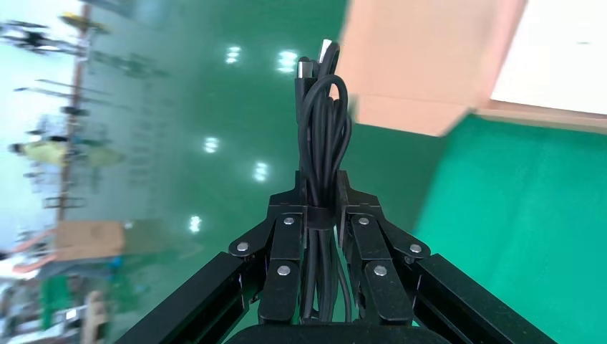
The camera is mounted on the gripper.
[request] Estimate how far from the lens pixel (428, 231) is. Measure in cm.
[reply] 44.0 cm
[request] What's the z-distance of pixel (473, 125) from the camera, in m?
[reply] 0.401 m
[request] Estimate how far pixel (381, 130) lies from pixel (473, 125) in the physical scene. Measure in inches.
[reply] 5.3 in
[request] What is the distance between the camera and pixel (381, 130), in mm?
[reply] 495 mm
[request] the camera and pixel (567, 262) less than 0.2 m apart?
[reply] No
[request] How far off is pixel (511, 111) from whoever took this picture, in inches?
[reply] 14.4 in
